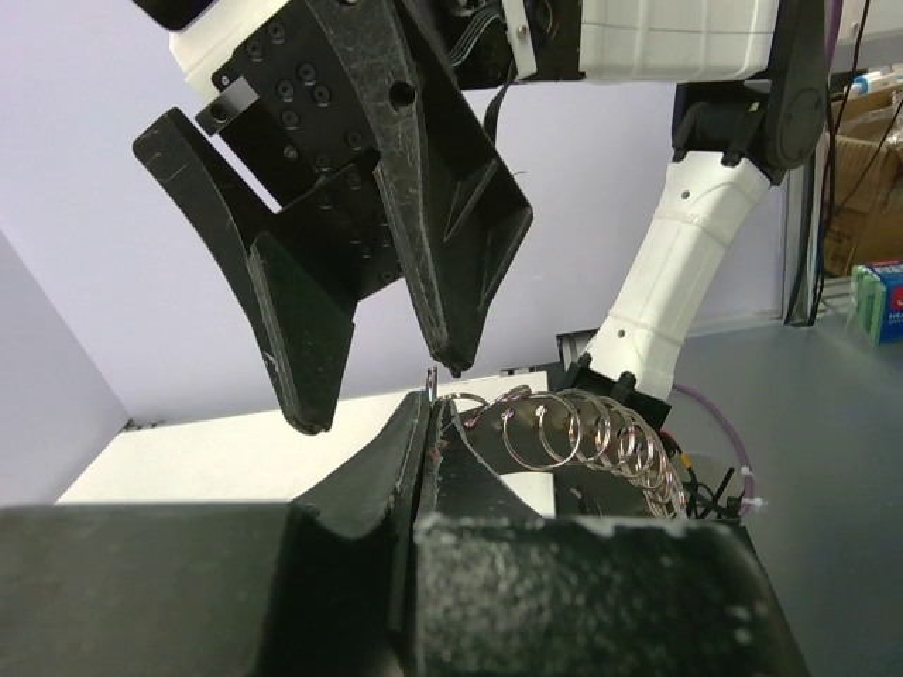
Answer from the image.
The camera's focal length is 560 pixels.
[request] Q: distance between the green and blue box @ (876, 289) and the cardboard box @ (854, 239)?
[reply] ~18.8cm.
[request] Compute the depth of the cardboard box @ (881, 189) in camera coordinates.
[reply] ~69.5cm.
